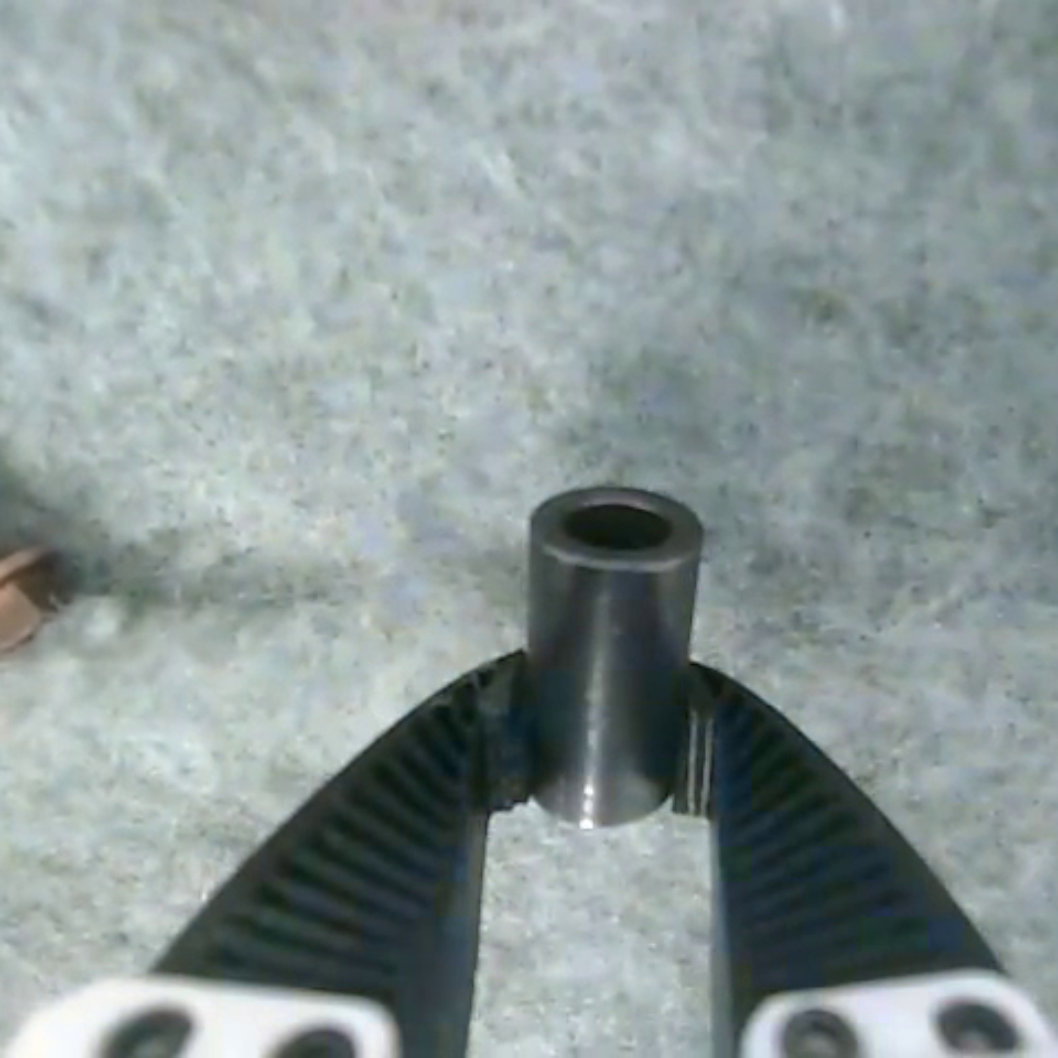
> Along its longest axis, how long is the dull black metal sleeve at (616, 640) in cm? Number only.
4.0
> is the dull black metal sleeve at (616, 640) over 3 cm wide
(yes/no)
No.
